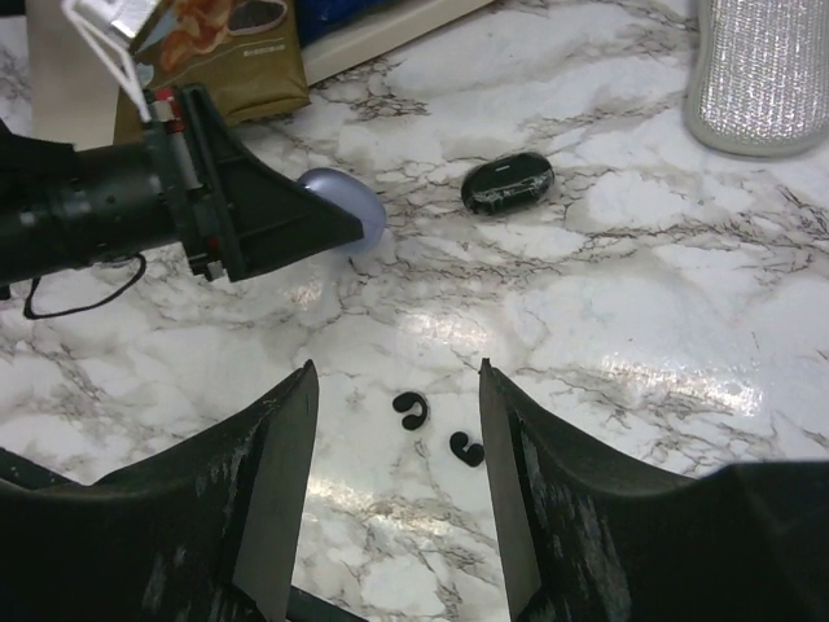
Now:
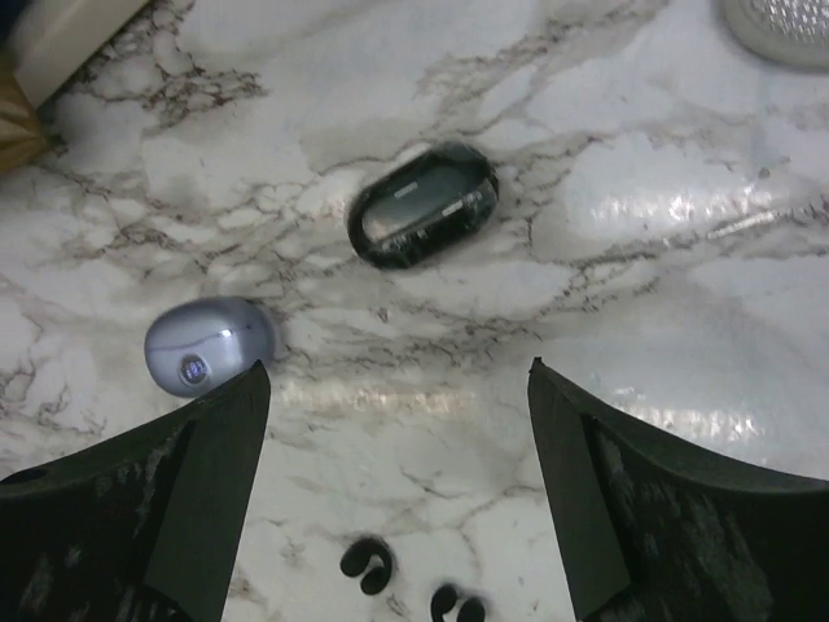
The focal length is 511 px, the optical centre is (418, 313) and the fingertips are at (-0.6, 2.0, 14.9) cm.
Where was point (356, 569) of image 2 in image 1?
[404, 406]
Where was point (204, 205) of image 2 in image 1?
[370, 166]
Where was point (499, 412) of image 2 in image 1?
[525, 316]
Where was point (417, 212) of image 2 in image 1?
[505, 181]
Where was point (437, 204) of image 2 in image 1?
[518, 177]
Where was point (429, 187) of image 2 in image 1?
[516, 168]
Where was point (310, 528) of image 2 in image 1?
[374, 381]
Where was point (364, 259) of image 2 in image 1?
[466, 206]
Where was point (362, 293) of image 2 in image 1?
[455, 231]
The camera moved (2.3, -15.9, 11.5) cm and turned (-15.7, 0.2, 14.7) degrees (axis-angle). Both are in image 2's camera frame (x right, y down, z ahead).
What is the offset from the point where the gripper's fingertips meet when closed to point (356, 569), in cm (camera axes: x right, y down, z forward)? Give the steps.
Match in image 1: (404, 406)
Lens distortion: small
Without the rotation = (404, 406) rotated by (15.7, -0.2, -14.7) degrees = (408, 267)
Shift in y = 267 − 569 = -302 px
Pixels from centre = 267 − 313 = -46 px
Depth = (focal length × move down − pixels from centre × move ahead) / shift = (511 × (-15.9) − (-46) × 11.5) / (-302) = (-8124.9 − (-529)) / (-302) = -7595.9 / (-302) = 25.2 cm
Right of the camera = (x − centre x) × depth / focal length = (356 − 418) × 25.2 / 511 = -3.1 cm
Down from the camera = (y − centre y) × depth / focal length = (569 − 313) × 25.2 / 511 = 12.6 cm
From the fingertips = (right, down, depth) − fingertips = (-3.1, 12.6, 25.2) − (-0.6, 2.0, 14.9) = (-2.5, 10.6, 10.3) cm
Between the fingers? no
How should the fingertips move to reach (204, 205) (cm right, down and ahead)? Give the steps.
Match in image 1: (370, 166)
Lens distortion: small
Without the rotation = (370, 166) rotated by (15.7, -0.2, -14.7) degrees = (302, 19)
Shift in y = 19 − 205 = -186 px
Pixels from centre = 19 − 313 = -294 px
Depth = (focal length × move down − pixels from centre × move ahead) / shift = (511 × (-15.9) − (-294) × 11.5) / (-186) = (-8124.9 − (-3381)) / (-186) = -4743.9 / (-186) = 25.5 cm
Right of the camera ≈ -10.8 cm
Down from the camera ≈ -5.5 cm
From the fingertips = (right, down, depth) − fingertips = (-10.8, -5.5, 25.5) − (-0.6, 2.0, 14.9) = (-10.2, -7.5, 10.6) cm
Between the fingers? no
